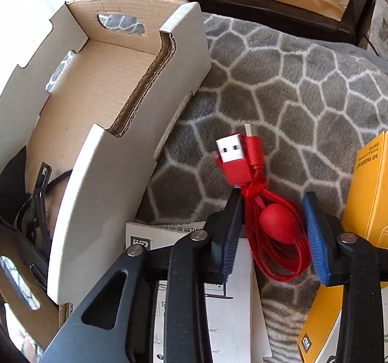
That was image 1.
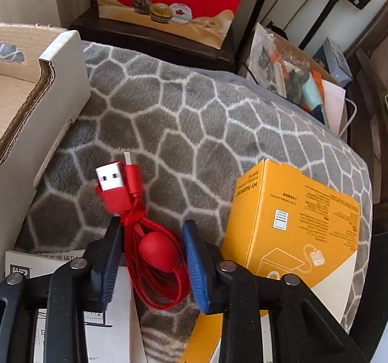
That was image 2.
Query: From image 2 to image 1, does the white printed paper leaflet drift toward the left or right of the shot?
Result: Right.
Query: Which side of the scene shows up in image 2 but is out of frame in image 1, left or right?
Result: Right.
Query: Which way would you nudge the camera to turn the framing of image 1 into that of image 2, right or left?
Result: Right.
